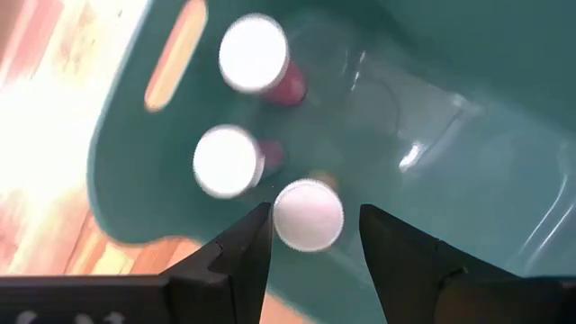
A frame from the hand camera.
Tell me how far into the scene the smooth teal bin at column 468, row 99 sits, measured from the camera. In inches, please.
5.9

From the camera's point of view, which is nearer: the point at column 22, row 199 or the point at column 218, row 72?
point at column 218, row 72

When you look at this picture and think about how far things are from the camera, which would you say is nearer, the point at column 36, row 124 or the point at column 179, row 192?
point at column 179, row 192

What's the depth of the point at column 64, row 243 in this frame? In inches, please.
8.3

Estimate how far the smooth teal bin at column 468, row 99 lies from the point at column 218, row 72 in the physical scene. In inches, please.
5.0

